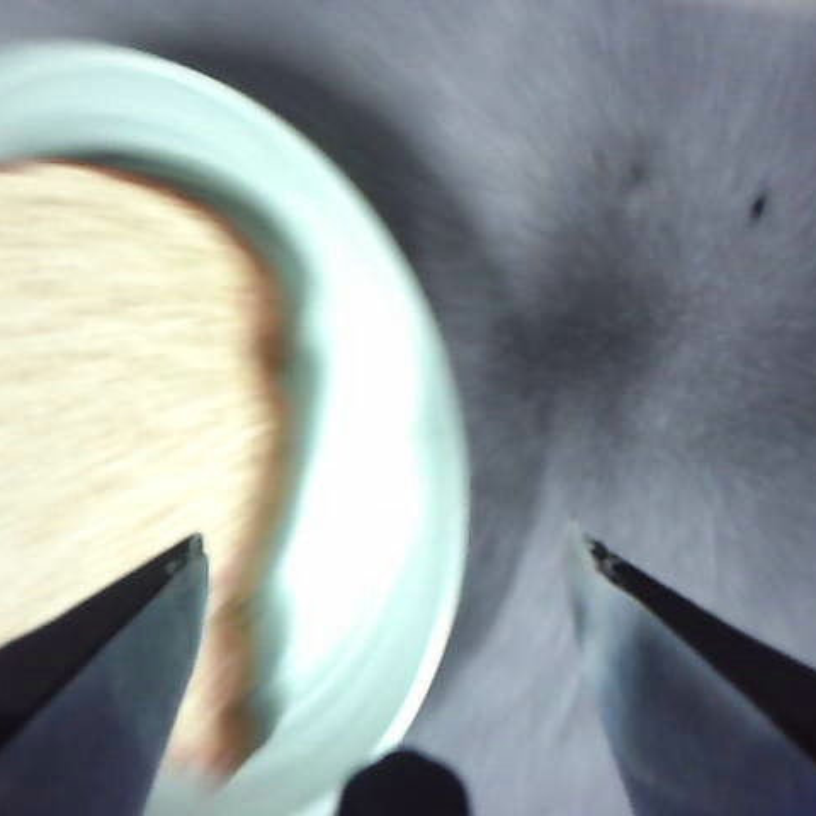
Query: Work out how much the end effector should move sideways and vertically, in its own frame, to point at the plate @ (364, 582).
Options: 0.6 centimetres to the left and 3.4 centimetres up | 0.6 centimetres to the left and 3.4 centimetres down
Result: 0.6 centimetres to the left and 3.4 centimetres down
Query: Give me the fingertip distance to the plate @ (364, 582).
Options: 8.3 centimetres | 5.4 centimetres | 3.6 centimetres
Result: 5.4 centimetres
